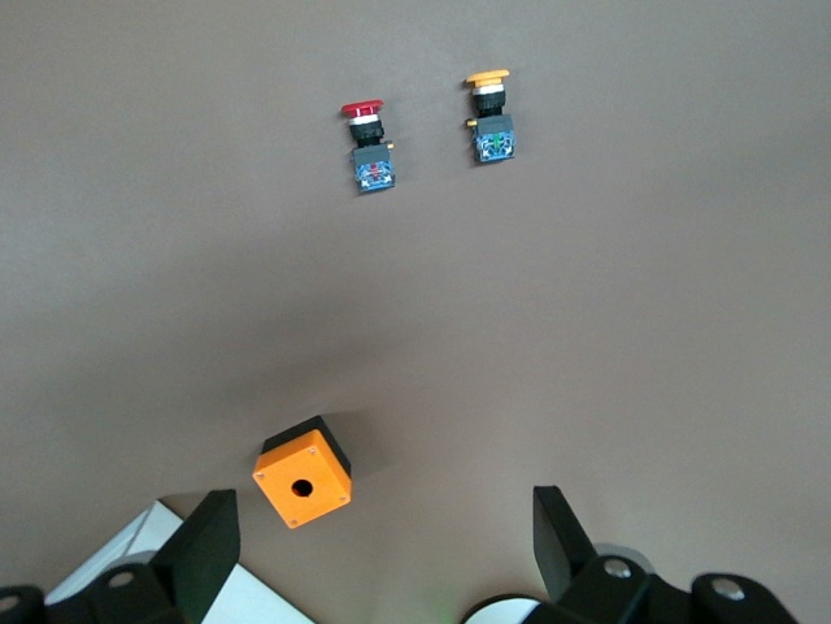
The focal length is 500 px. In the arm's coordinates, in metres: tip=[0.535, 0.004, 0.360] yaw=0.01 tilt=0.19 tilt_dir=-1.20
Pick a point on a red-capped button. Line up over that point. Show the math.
Red-capped button: at (370, 107)
Going straight down, the gripper lands at: (379, 270)
Gap right in the picture ≈ -0.002 m
Gap up in the picture ≈ 0.152 m
Picture right, in the arm's axes = (cos(yaw), sin(yaw)) = (cos(0.01), sin(0.01)) = (1.000, 0.010)
Picture up, in the arm's axes = (-sin(yaw), cos(yaw)) = (-0.010, 1.000)
Move = gap right × picture right + gap up × picture up = -0.002 × (1.000, 0.010) + 0.152 × (-0.010, 1.000) = (-0.004, 0.152) m
Target = tip + move = (0.535, 0.004) + (-0.004, 0.152) = (0.531, 0.156) m
Length of the move = √((-0.004)² + 0.152²) = 0.152 m
Lined up already (within 0.02 m)? 0.152 ≥ 0.02, so no
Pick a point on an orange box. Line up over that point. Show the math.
Orange box: at (301, 471)
Going straight down, the gripper lands at: (379, 270)
Gap right in the picture ≈ -0.085 m
Gap up in the picture ≈ -0.189 m
Picture right, in the arm's axes = (cos(yaw), sin(yaw)) = (cos(0.01), sin(0.01)) = (1.000, 0.010)
Picture up, in the arm's axes = (-sin(yaw), cos(yaw)) = (-0.010, 1.000)
Move = gap right × picture right + gap up × picture up = -0.085 × (1.000, 0.010) + (-0.189) × (-0.010, 1.000) = (-0.083, -0.190) m
Target = tip + move = (0.535, 0.004) + (-0.083, -0.190) = (0.452, -0.186) m
Length of the move = √((-0.083)² + (-0.190)²) = 0.207 m
Lined up already (within 0.02 m)? 0.207 ≥ 0.02, so no
